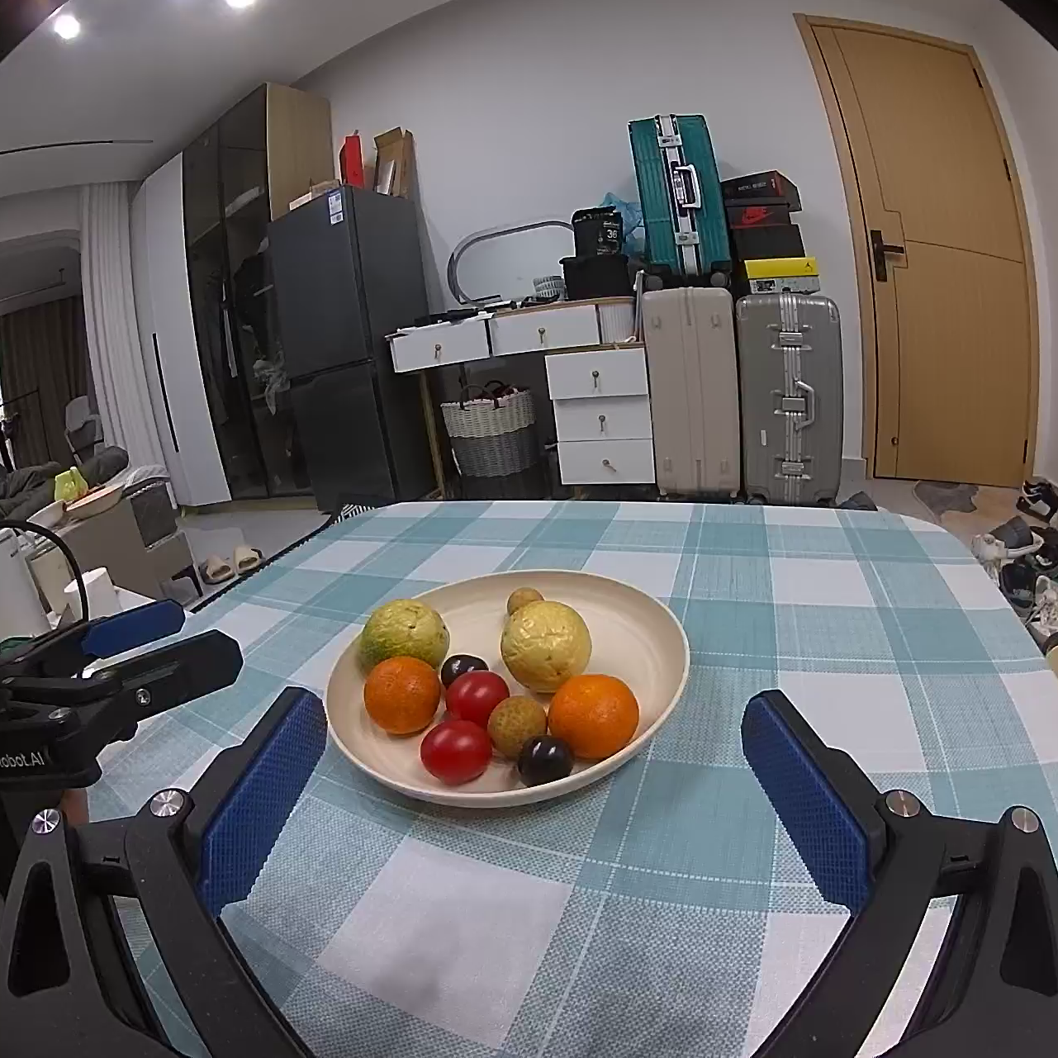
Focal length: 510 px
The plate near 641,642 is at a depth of 29 cm.
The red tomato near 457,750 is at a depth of 20 cm.
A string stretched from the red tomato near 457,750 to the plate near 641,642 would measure 13 cm.
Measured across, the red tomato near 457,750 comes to 3 cm.
